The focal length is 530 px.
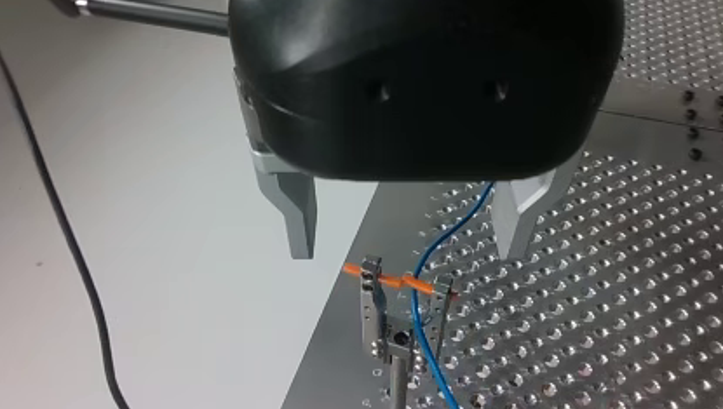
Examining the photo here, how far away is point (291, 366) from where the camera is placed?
0.343 metres

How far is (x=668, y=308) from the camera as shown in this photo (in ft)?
1.165

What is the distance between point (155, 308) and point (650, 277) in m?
0.352

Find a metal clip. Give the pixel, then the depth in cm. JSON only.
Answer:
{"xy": [370, 310], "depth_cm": 19.7}

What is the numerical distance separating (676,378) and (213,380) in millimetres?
289

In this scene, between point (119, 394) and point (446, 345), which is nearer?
point (119, 394)

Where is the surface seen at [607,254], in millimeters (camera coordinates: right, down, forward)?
(181, 37, 388)

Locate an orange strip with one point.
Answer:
(385, 282)

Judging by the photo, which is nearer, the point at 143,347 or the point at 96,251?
the point at 143,347

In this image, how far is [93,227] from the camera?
434 millimetres

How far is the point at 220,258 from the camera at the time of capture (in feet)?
1.338

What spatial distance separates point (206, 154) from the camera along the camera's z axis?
1.630 ft

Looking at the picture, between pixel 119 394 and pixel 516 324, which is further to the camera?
pixel 516 324

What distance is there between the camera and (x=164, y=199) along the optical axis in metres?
0.455

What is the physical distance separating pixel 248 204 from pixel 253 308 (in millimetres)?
106

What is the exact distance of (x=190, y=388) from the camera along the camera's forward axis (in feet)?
1.097

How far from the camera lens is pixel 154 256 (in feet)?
1.348

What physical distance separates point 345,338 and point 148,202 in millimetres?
218

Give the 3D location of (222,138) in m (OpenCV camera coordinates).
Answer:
(-0.134, -0.064, 0.514)
